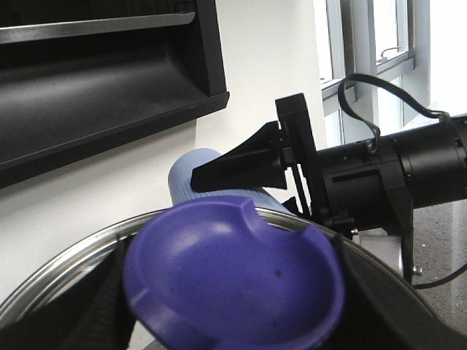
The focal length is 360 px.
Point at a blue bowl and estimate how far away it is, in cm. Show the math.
Location: (217, 280)
Edge pixels: (123, 273), (341, 273)
Span in pixels = 341 - 123 = 218 px
Physical span ≈ 5.3 cm
Depth = focal length · physical span / span in pixels = 360 · 5.3 / 218 = 8.8 cm
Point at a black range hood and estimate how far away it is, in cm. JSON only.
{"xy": [103, 82], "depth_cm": 41.2}
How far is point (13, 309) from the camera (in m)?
0.142
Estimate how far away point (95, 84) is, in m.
0.405
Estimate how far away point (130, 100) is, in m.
0.425
